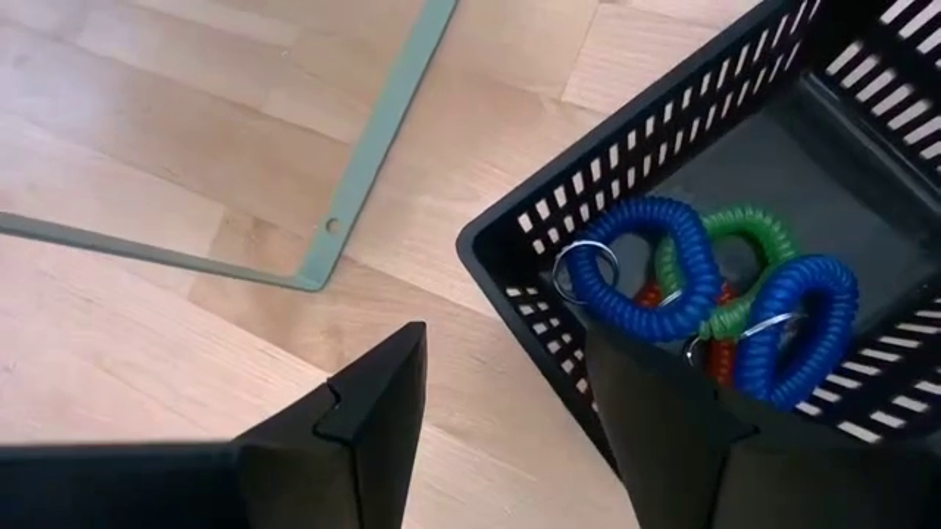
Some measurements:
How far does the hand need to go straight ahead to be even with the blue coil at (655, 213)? Roughly 64 millimeters
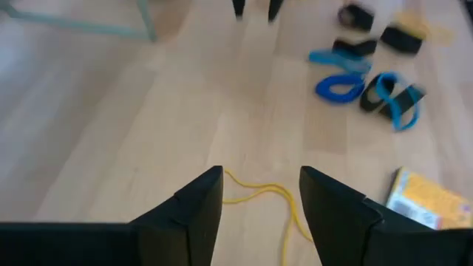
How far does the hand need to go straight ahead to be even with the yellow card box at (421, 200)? Roughly 88 millimeters
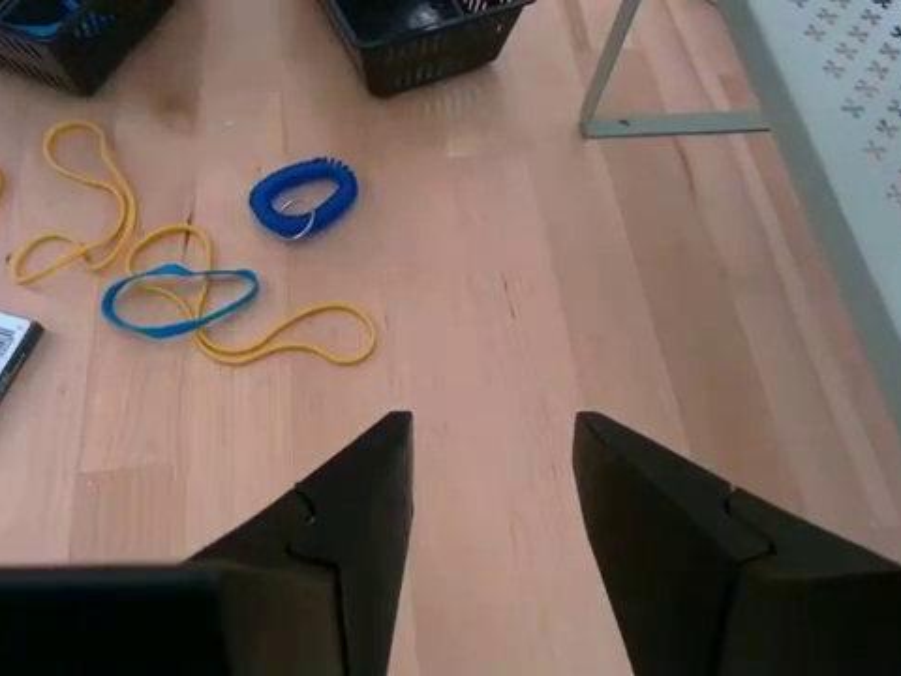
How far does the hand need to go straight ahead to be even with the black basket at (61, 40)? Roughly 249 millimeters
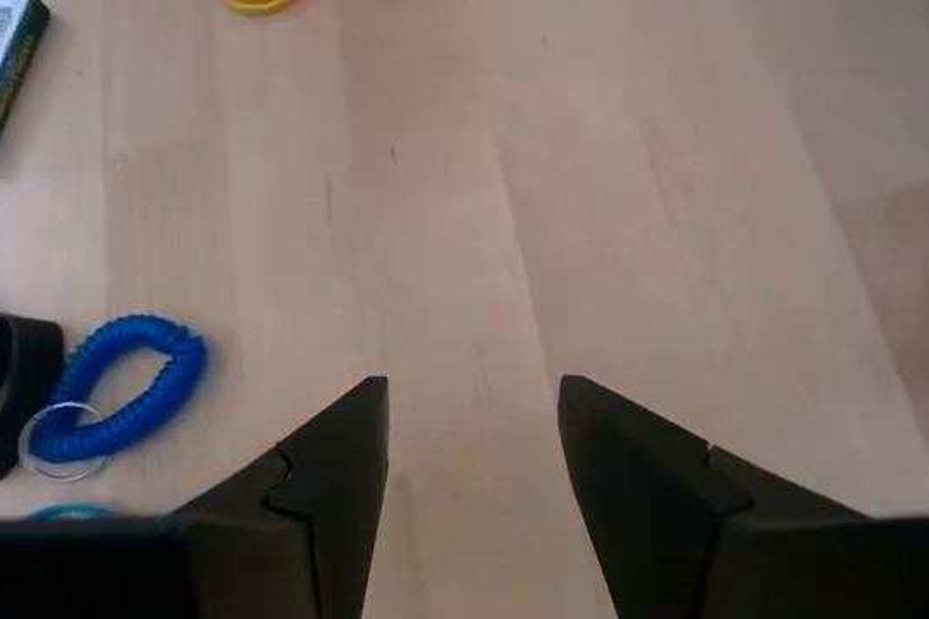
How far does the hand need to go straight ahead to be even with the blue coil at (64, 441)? Roughly 51 millimeters
